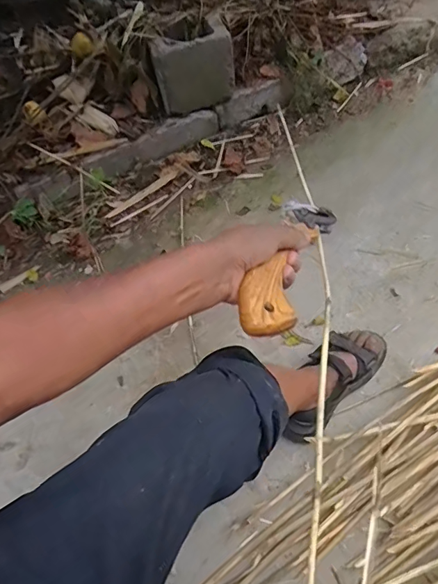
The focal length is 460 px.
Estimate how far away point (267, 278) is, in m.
0.467
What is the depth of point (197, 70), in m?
1.243
